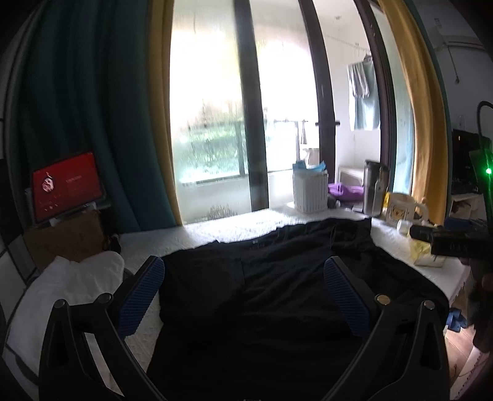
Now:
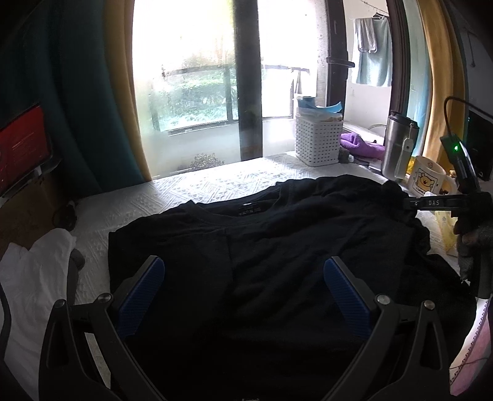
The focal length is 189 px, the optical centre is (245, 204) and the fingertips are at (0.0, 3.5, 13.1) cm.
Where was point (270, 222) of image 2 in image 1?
[270, 252]
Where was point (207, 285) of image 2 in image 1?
[228, 287]
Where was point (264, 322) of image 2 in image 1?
[263, 307]
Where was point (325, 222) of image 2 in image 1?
[309, 252]
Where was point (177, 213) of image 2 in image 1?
[206, 248]
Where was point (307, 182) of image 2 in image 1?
[299, 226]
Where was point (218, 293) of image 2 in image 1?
[235, 290]
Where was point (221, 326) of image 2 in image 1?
[236, 309]
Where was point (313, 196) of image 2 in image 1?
[302, 235]
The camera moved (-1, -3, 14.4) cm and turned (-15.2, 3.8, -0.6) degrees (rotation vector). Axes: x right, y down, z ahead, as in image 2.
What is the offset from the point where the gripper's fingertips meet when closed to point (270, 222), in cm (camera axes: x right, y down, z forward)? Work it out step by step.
Match in image 1: (270, 252)
Lens distortion: too large to triangulate
Depth ~ 27.3 cm
Right of the camera ~ 3.8 cm
Down from the camera ~ 2.7 cm
From the fingertips = (right, down, depth) - fingertips = (3.8, 2.7, 27.3) - (0.0, 3.5, 13.1) = (3.8, -0.8, 14.2) cm
Between the fingers? no
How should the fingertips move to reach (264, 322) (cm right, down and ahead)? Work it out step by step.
Match in image 1: (263, 307)
Lens distortion: significant, but it mostly cancels in the depth
Corrected for the turn = (263, 307) rotated by (15.2, -3.8, 0.6) degrees = (248, 249)
Shift in y = 249 - 322 = -73 px
Pixels from centre = 249 - 204 = 45 px
Depth = (focal length * move down - pixels from centre * move ahead) / shift = (189 * (-3) - 45 * 14.4) / (-73) = (-567 - 648) / (-73) = -1215 / (-73) = 16.6 cm
Right of the camera ~ 2.0 cm
Down from the camera ~ 12.1 cm
From the fingertips = (right, down, depth) - fingertips = (2.0, 12.1, 16.6) - (0.0, 3.5, 13.1) = (2.0, 8.6, 3.5) cm
Between the fingers? no
